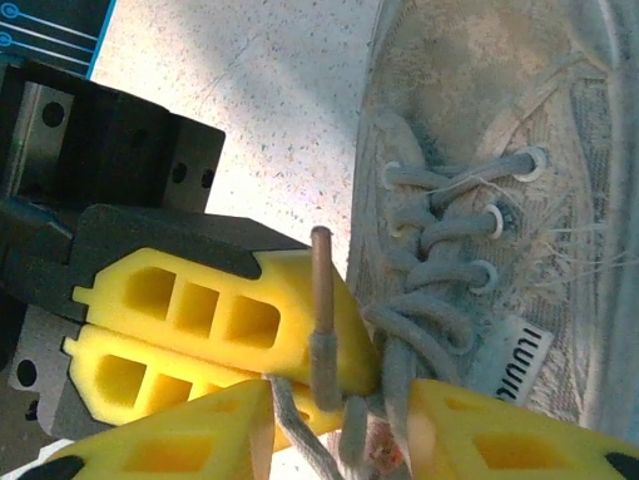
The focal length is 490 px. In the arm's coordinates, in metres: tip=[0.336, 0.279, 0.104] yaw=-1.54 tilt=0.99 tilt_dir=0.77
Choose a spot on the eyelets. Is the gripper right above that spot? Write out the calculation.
Eyelets: pixel (500, 222)
Going straight down, the gripper lands at: (467, 382)
Gap right in the image ≈ 0.013 m
Gap up in the image ≈ 0.040 m
Image right, in the arm's axes = (cos(yaw), sin(yaw)) = (cos(-1.54), sin(-1.54)) = (0.031, -1.000)
Image up, in the arm's axes = (-sin(yaw), cos(yaw)) = (1.000, 0.031)
Move = gap right · image right + gap up · image up = 0.013 · (0.031, -1.000) + 0.040 · (1.000, 0.031) = (0.040, -0.012) m
New position = tip + move = (0.336, 0.279) + (0.040, -0.012) = (0.376, 0.267) m
Length of the move = √(0.040² + (-0.012)²) = 0.042 m
Lined up (within 0.02 m)? 0.042 ≥ 0.02, so no
